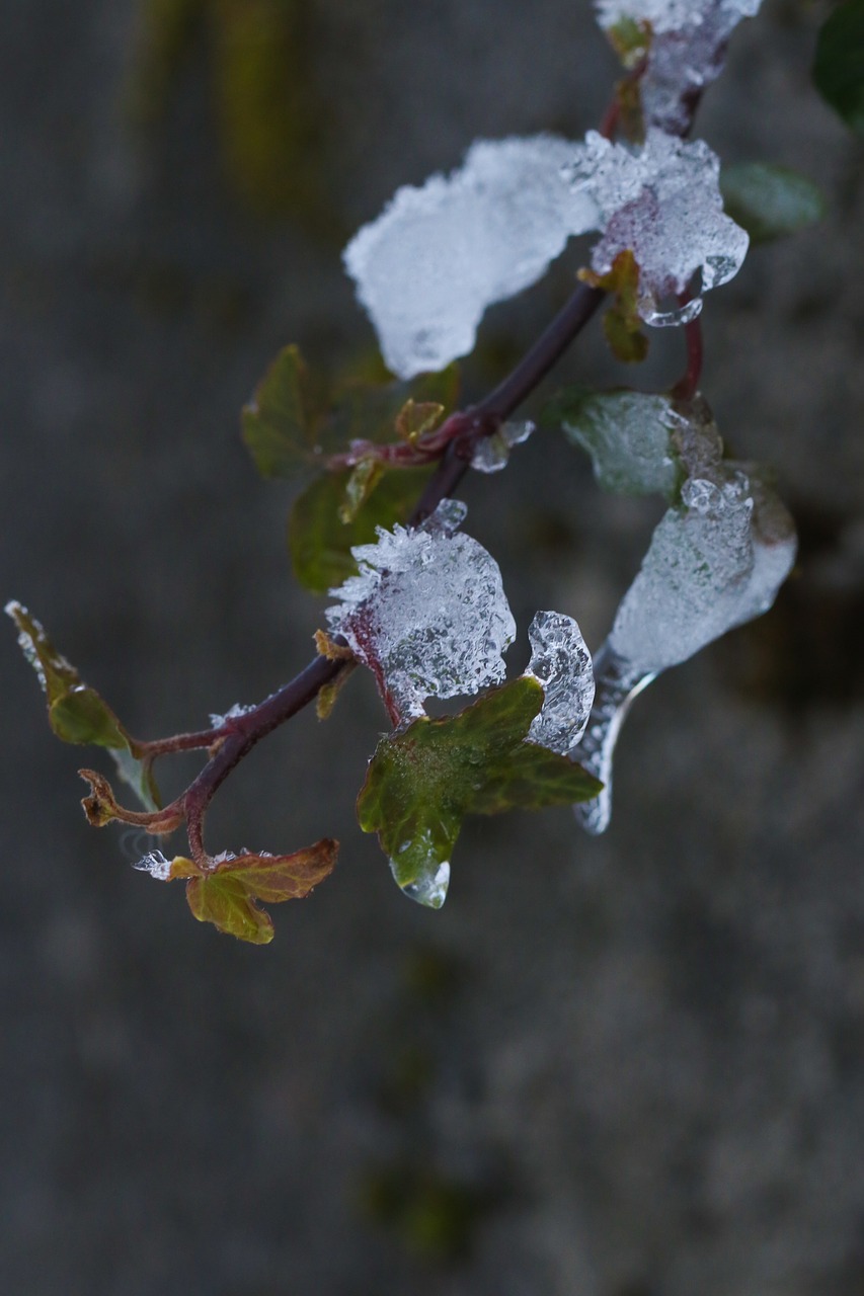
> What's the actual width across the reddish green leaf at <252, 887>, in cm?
Approx. 1.1 cm
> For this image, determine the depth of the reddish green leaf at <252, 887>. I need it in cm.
Approx. 19.9 cm
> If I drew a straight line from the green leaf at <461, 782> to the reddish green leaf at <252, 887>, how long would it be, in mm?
Approx. 27 mm
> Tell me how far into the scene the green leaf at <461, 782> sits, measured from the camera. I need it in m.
Approx. 0.197 m
